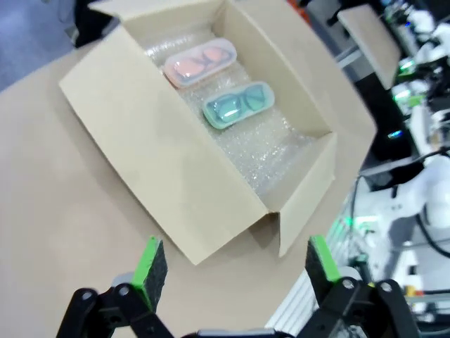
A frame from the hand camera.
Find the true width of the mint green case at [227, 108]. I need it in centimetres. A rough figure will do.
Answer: 6
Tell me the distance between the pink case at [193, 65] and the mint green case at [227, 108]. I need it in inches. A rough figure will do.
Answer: 4
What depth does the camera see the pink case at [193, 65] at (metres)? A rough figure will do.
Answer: 0.43
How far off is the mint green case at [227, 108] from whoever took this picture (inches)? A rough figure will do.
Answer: 18
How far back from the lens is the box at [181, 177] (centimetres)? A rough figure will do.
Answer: 33
